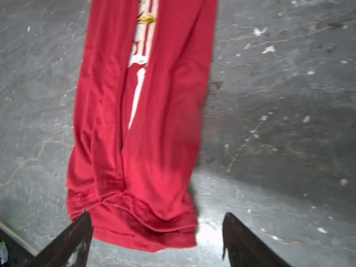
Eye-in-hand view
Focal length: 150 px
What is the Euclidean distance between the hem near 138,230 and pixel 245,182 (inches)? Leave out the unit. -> 5.4
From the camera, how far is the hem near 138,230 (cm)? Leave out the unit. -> 17.8
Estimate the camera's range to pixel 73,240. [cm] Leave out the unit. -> 6.5
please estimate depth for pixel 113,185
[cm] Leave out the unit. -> 18.9
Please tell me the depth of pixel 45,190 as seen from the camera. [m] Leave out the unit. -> 0.242
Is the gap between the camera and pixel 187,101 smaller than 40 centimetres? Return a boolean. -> True
